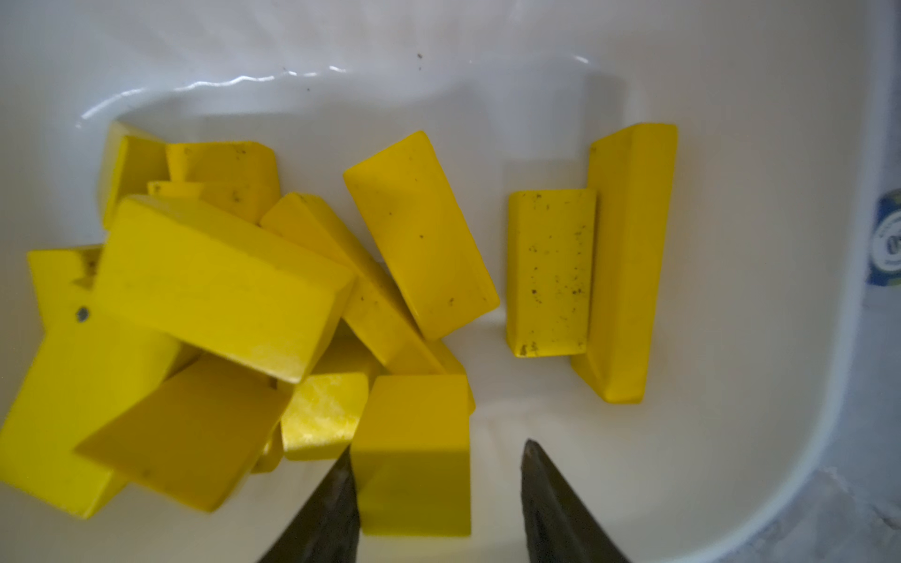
The small yellow block: does the gripper go up or down in its camera picture to point straight at it?
=> up
Exercise: find the lateral displacement from the fingertips to the small yellow block. A rough figure will do.
=> left: 8 mm
What depth does the camera see the small yellow block at? A rough figure will do.
=> 76 mm
